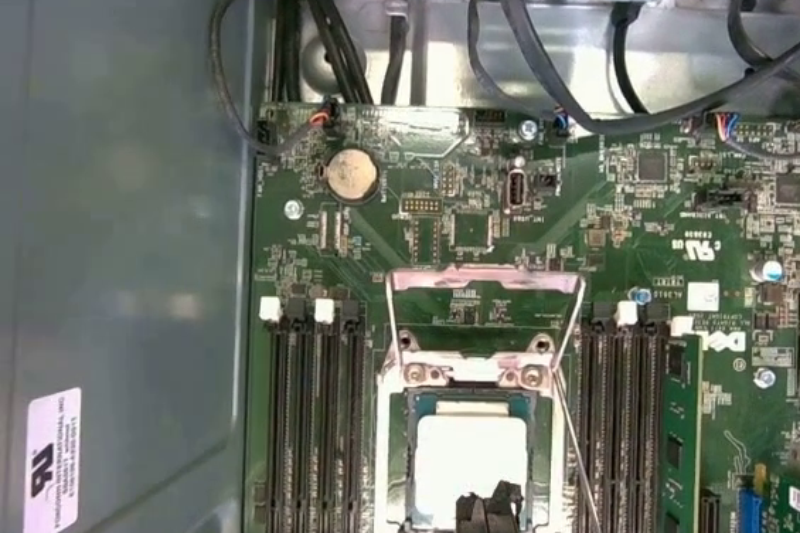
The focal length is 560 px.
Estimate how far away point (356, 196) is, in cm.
22.4
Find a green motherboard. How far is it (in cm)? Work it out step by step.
Location: (592, 272)
Opposite edges: (250, 354), (798, 355)
Apparent size = sqrt((798 - 250)^2 + (355 - 354)^2) = 548 px
Physical size: about 22.7 cm
Depth = focal length * physical size / apparent size = 560 * 22.7 / 548 = 23.2 cm
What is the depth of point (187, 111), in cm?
17.6
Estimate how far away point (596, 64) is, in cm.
24.7
